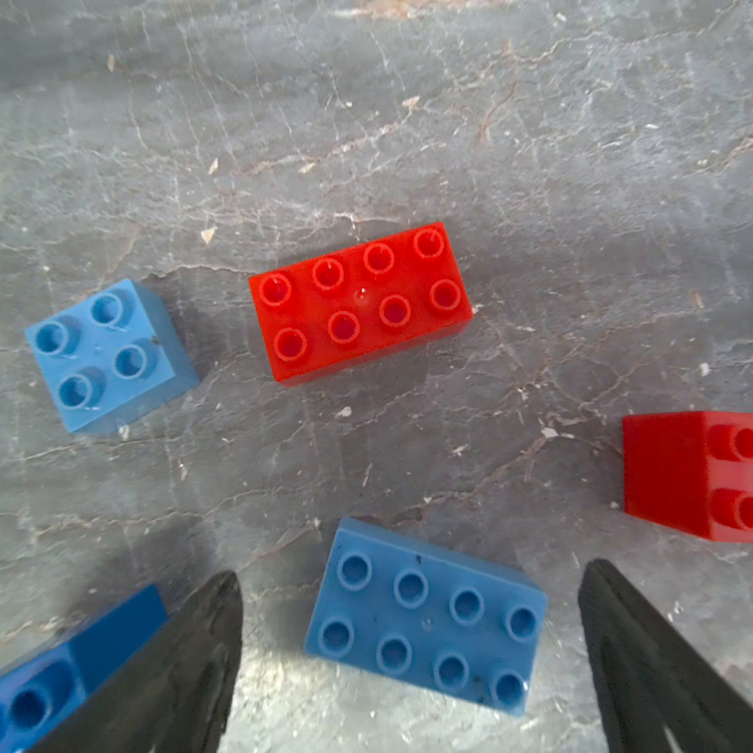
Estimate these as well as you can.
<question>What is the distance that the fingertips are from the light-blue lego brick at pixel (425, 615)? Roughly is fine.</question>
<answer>Close to 0.03 m.</answer>
